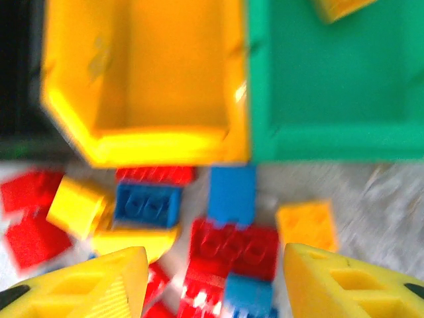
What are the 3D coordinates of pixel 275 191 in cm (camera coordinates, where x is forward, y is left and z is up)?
(20.2, -4.9, -2.5)

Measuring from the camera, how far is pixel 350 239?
0.19 m

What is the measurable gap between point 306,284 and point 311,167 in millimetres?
136

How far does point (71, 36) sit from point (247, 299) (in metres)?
0.21

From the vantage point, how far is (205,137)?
170 millimetres

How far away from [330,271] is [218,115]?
15.8 centimetres

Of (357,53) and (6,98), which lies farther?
(6,98)

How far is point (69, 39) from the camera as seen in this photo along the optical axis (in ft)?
0.53

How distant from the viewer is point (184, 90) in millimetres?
217

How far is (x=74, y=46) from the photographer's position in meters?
0.17

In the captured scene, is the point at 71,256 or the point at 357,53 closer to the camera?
the point at 357,53

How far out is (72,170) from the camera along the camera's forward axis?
0.24m

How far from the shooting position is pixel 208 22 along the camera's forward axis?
0.21 m

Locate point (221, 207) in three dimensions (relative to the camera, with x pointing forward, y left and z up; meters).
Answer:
(0.178, -0.006, -0.033)

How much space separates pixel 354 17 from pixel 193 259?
0.22 m

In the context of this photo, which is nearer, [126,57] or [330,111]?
[330,111]

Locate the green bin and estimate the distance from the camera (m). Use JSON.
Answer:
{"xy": [318, 143], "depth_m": 0.160}

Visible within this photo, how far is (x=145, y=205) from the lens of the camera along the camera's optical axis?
0.20 metres
